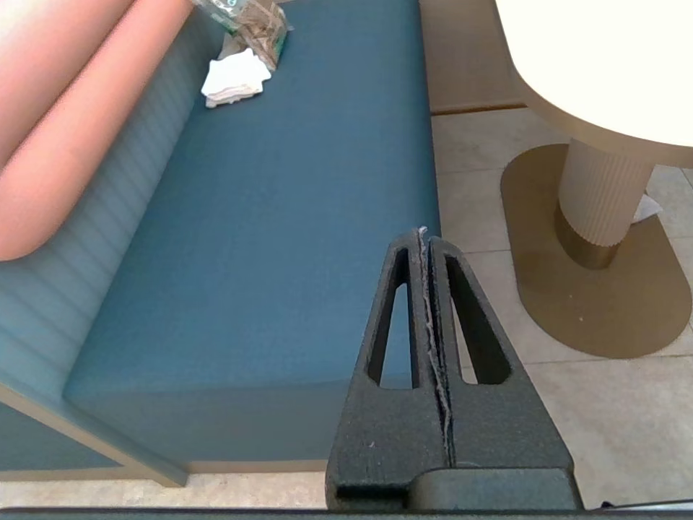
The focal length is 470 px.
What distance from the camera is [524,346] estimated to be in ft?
3.393

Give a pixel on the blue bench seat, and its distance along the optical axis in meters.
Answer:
(261, 238), 0.744 meters

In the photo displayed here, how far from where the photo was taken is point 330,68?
1.043 metres

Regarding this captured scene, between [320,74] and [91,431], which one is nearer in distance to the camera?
[91,431]

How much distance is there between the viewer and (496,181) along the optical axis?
1374 mm

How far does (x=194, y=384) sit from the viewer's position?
60.9cm

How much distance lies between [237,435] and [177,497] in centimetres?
34.1

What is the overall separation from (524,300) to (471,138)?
0.652m

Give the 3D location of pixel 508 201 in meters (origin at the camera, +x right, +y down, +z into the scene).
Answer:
(0.464, -0.168, 1.313)

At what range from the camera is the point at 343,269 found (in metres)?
0.675

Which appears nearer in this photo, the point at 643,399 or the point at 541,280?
the point at 643,399

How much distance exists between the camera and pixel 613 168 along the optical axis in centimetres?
90.8

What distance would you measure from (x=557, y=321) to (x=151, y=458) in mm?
888

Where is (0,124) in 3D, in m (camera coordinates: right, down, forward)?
(-0.397, -0.156, 0.565)

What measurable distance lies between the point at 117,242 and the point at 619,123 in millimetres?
723

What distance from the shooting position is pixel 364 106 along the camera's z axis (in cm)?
92.4

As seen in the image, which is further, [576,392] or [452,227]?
[452,227]

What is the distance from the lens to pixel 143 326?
678 millimetres
